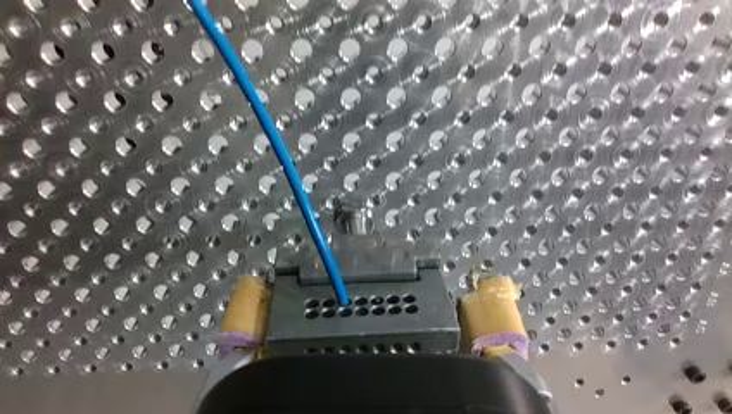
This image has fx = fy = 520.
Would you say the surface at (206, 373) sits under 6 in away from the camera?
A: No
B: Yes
A: No

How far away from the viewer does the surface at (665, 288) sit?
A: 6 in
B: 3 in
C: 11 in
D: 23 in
C: 11 in

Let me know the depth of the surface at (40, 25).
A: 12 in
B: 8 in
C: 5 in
B: 8 in

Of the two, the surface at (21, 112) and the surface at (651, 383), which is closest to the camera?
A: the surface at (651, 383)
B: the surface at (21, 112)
B: the surface at (21, 112)

